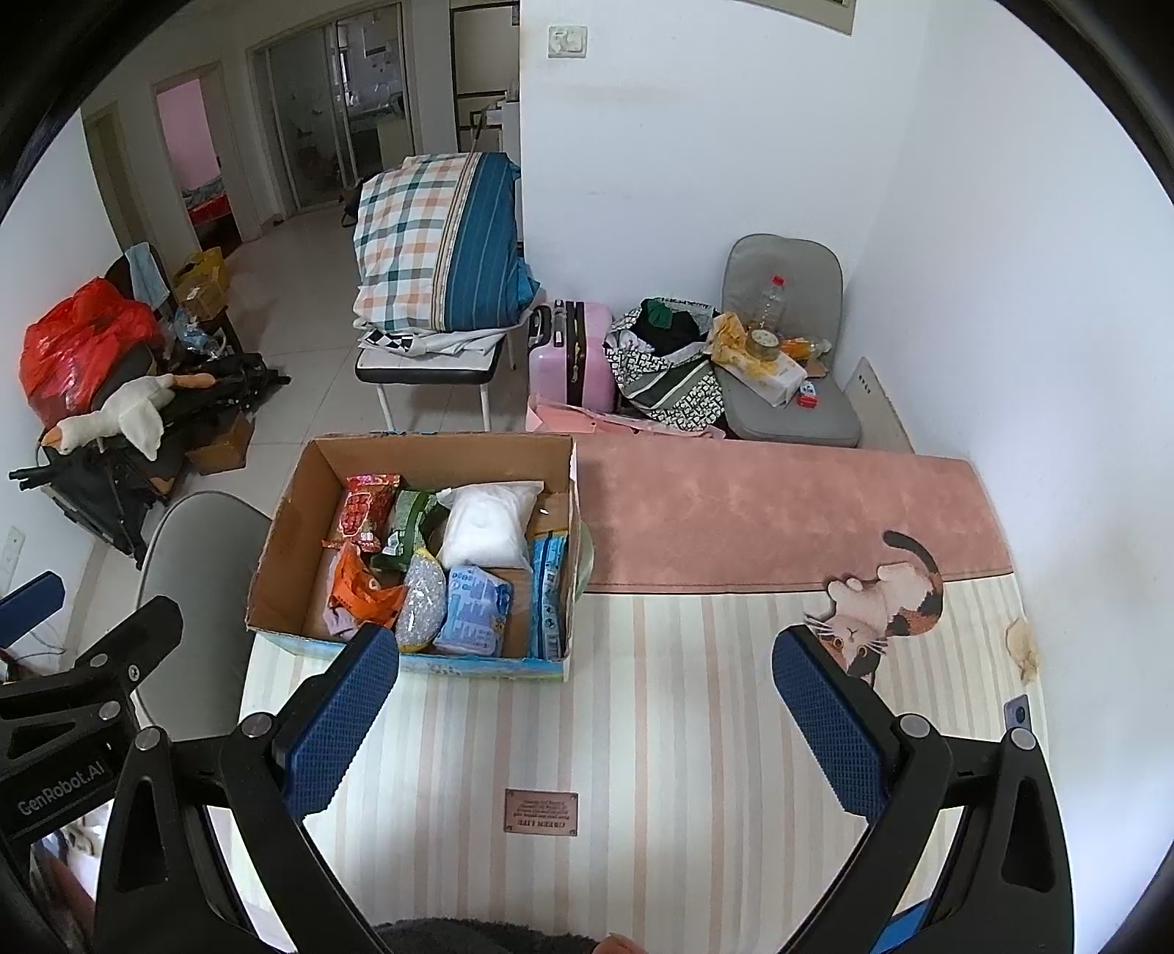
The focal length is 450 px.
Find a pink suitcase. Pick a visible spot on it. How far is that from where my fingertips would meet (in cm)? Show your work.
Where the fingertips would meet: pixel (586, 620), depth: about 12.9 cm
Pink suitcase: pixel (569, 362), depth: about 113.1 cm
Ahead = object depth - fingertip depth = 113.1 - 12.9 = 100.2 cm
Right of the fingertips: about -3.7 cm
Down from the fingertips: about -37.8 cm
Total distance = sqrt(ahead^2 + right^2 + down^2) = sqrt(100.2^2 + (-3.7)^2 + (-37.8)^2) = 107.2 cm
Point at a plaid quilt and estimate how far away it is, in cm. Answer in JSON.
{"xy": [438, 230], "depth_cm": 103.9}
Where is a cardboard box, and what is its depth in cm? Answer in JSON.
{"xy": [287, 594], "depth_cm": 43.7}
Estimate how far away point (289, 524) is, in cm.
45.3
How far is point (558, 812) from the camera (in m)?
0.38
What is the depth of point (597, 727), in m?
0.43
